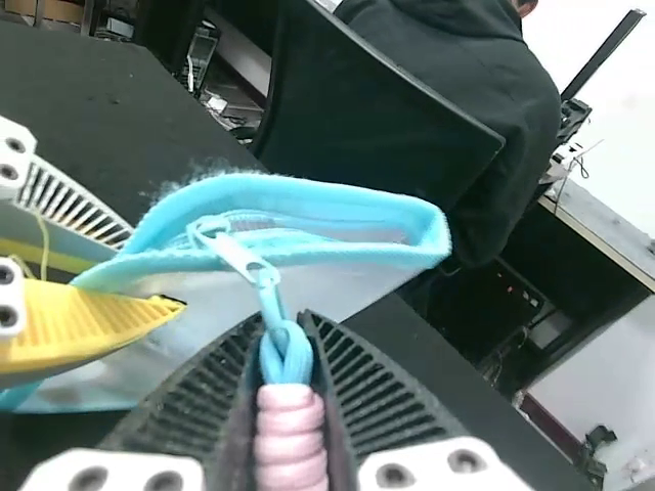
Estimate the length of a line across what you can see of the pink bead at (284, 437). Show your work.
Actual size ≈ 1.5 cm
Opposite edges: (255, 437), (322, 437)
Apparent size = 322 − 255 = 67 px
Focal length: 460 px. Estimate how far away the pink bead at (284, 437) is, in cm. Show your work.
Distance = focal length × actual size / apparent size = 460 × 1.5 / 67 = 10.3 cm
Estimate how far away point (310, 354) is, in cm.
11.4
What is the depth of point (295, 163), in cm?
81.2
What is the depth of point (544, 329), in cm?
149.9
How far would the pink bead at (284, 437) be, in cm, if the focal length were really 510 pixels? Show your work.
Distance = focal length × actual size / apparent size = 510 × 1.5 / 67 = 11.4 cm
